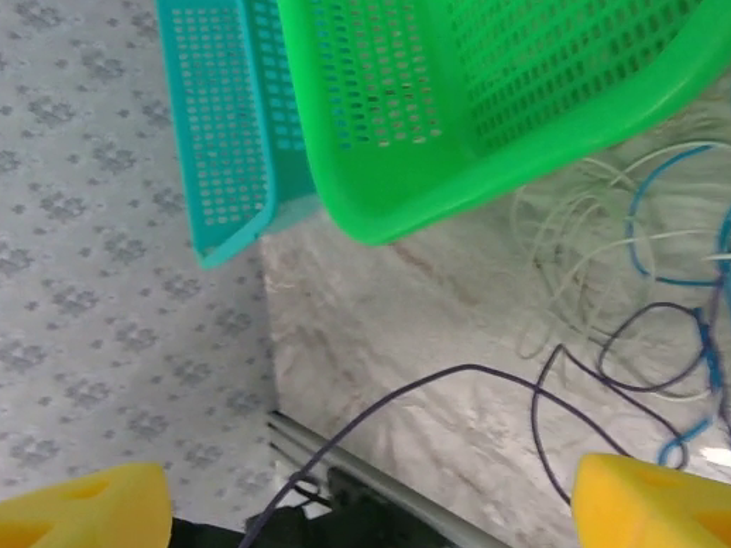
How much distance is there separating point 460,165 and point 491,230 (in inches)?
1.77

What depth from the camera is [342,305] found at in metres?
0.54

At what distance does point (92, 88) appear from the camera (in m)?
0.69

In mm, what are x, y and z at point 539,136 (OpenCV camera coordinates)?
(59, -46, 185)

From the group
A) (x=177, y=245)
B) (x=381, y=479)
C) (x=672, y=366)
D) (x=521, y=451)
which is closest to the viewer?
(x=672, y=366)

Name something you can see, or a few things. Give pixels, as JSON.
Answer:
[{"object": "dark wire", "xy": [467, 367]}]

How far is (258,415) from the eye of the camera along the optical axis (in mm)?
789

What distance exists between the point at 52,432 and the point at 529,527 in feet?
1.89

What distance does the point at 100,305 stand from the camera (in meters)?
0.69

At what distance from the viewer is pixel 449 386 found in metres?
0.41

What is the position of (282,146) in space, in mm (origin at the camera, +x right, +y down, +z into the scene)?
(-58, -90, 388)

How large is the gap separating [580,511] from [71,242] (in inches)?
27.84

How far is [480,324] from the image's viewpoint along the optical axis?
367mm

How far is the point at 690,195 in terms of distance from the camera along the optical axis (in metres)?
0.24

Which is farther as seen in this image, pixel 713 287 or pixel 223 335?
pixel 223 335

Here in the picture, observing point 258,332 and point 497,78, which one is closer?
point 497,78

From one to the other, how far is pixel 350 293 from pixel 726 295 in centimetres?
33.6

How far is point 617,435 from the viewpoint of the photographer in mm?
284
